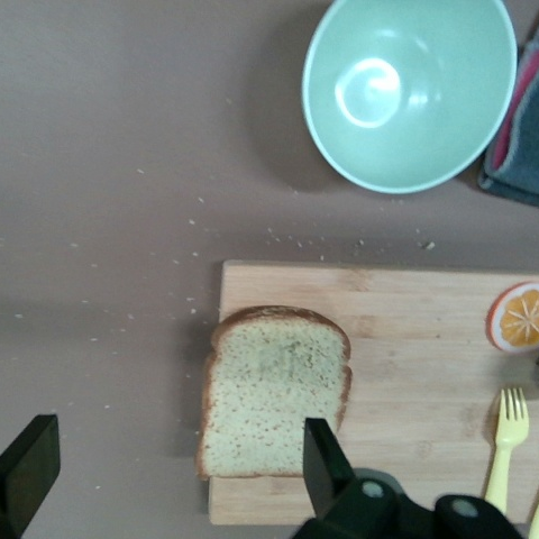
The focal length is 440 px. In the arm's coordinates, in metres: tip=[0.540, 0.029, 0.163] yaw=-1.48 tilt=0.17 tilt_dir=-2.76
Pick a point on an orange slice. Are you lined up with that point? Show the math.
Orange slice: pixel (527, 314)
Going straight down, the gripper lands at: (186, 289)
Error right in the picture ~ 0.256 m
Error up in the picture ~ -0.020 m
Picture right, in the arm's axes = (cos(yaw), sin(yaw)) = (cos(-1.48), sin(-1.48)) = (0.091, -0.996)
Picture up, in the arm's axes = (-sin(yaw), cos(yaw)) = (0.996, 0.091)
Move = error right * picture right + error up * picture up = 0.256 * (0.091, -0.996) + (-0.020) * (0.996, 0.091) = (0.003, -0.257) m
New position = tip + move = (0.540, 0.029) + (0.003, -0.257) = (0.543, -0.228) m
Distance to move = sqrt(0.003**2 + (-0.257)**2) = 0.257 m
Lined up (within 0.02 m)? 0.257 >= 0.02, so no
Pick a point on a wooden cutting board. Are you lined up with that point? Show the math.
Wooden cutting board: pixel (429, 373)
Going straight down, the gripper lands at: (186, 289)
Error right in the picture ~ 0.189 m
Error up in the picture ~ -0.069 m
Picture right, in the arm's axes = (cos(yaw), sin(yaw)) = (cos(-1.48), sin(-1.48)) = (0.091, -0.996)
Picture up, in the arm's axes = (-sin(yaw), cos(yaw)) = (0.996, 0.091)
Move = error right * picture right + error up * picture up = 0.189 * (0.091, -0.996) + (-0.069) * (0.996, 0.091) = (-0.052, -0.195) m
New position = tip + move = (0.540, 0.029) + (-0.052, -0.195) = (0.488, -0.166) m
Distance to move = sqrt((-0.052)**2 + (-0.195)**2) = 0.202 m
Lined up (within 0.02 m)? 0.202 >= 0.02, so no
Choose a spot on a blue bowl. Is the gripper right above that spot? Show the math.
Blue bowl: pixel (409, 79)
Going straight down, the gripper lands at: (186, 289)
Error right in the picture ~ 0.145 m
Error up in the picture ~ 0.143 m
Picture right, in the arm's axes = (cos(yaw), sin(yaw)) = (cos(-1.48), sin(-1.48)) = (0.091, -0.996)
Picture up, in the arm's axes = (-sin(yaw), cos(yaw)) = (0.996, 0.091)
Move = error right * picture right + error up * picture up = 0.145 * (0.091, -0.996) + 0.143 * (0.996, 0.091) = (0.156, -0.131) m
New position = tip + move = (0.540, 0.029) + (0.156, -0.131) = (0.696, -0.102) m
Distance to move = sqrt(0.156**2 + (-0.131)**2) = 0.204 m
Lined up (within 0.02 m)? 0.204 >= 0.02, so no
